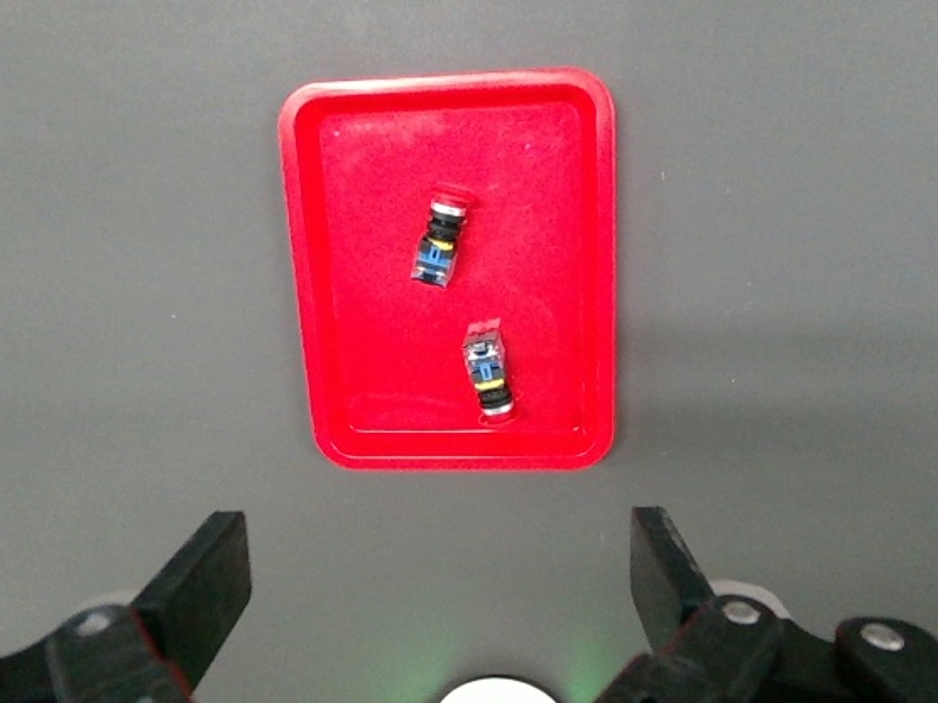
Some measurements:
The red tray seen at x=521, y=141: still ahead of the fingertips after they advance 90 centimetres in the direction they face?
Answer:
No
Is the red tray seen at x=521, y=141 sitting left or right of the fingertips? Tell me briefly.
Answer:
Horizontally, the red tray seen at x=521, y=141 is offset from the gripper to the right.
